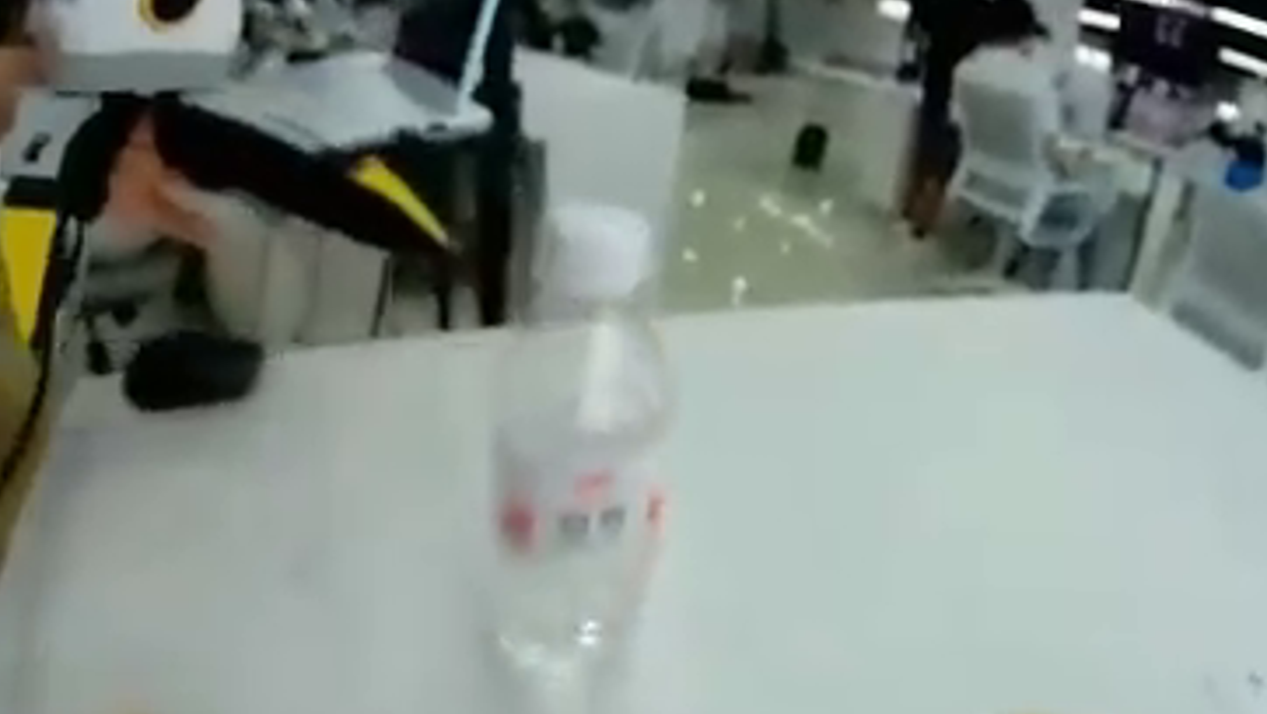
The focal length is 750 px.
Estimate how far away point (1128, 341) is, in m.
0.674
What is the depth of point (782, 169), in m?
4.640
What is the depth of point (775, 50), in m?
4.628
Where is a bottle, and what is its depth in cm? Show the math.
Pixel: (586, 407)
Opposite edges: (495, 438), (659, 447)
Apparent size = √((659 − 495)² + (447 − 438)²) = 164 px
Physical size ≈ 5.2 cm
Distance from the camera = focal length × physical size / apparent size = 750 × 5.2 / 164 = 23.8 cm
